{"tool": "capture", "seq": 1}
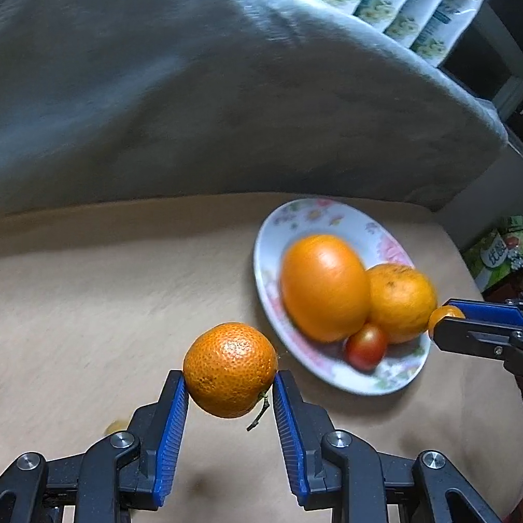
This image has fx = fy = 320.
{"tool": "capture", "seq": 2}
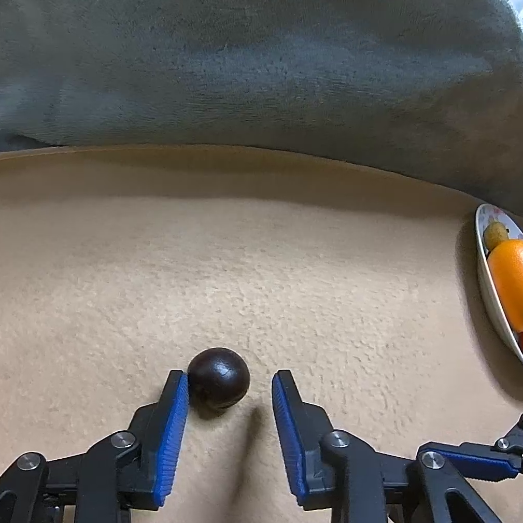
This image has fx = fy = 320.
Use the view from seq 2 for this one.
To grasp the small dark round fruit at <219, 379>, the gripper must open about 2.2 cm.
